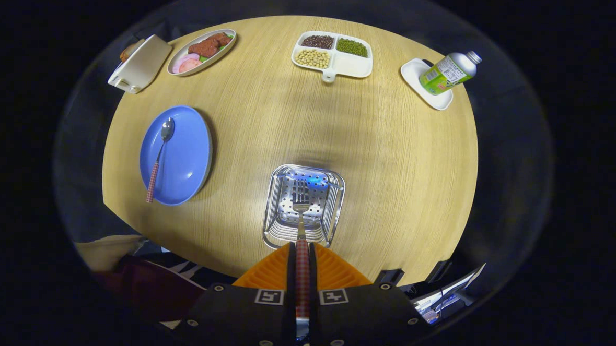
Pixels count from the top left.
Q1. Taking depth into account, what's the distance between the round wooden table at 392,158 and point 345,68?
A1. 0.201 m

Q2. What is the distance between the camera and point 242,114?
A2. 0.263 m

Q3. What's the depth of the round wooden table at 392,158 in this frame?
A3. 0.260 m

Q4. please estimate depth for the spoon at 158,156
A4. 0.255 m

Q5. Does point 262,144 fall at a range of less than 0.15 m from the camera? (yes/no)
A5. No

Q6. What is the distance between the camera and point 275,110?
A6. 0.263 m

